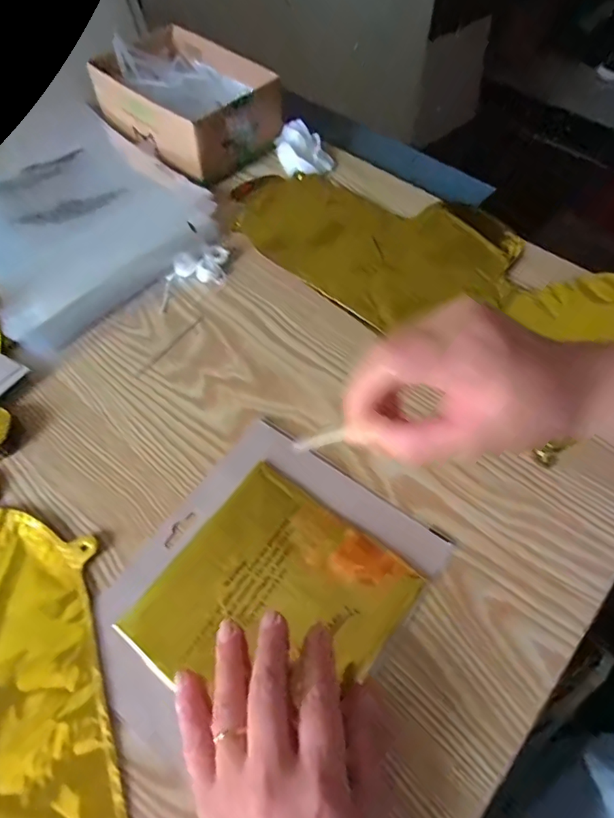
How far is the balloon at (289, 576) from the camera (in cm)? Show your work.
Endpoints: (333, 510), (172, 689)
Real size ≈ 14.9 cm
Apparent size = √((333 − 172)² + (689 − 510)²) = 241 px
Focal length ≈ 490 px
Distance = focal length × real size / apparent size = 490 × 14.9 / 241 = 30.3 cm
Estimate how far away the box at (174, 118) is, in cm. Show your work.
Endpoints: (93, 58), (271, 146)
Real size ≈ 22.3 cm
Apparent size = √((271 − 93)² + (146 − 58)²) = 199 px
Distance = focal length × real size / apparent size = 490 × 22.3 / 199 = 54.9 cm
